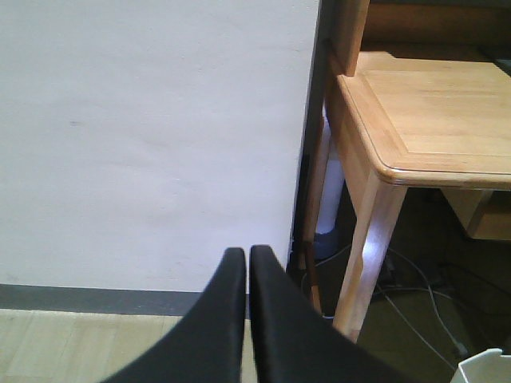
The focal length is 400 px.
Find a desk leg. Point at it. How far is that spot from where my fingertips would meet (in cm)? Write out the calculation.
Where the fingertips would meet: at (247, 273), depth ~ 12.0 cm
Desk leg: at (382, 201), depth ~ 53.4 cm
Ahead = object depth - fingertip depth = 53.4 - 12.0 = 41.4 cm
Right of the fingertips ~ 18.1 cm
Down from the fingertips ~ 0.6 cm
Distance = sqrt(ahead**2 + right**2 + down**2) = sqrt(41.4**2 + 18.1**2 + 0.6**2) = 45.2 cm
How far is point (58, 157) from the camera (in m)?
0.842
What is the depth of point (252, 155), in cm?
82.7
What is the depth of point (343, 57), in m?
0.742
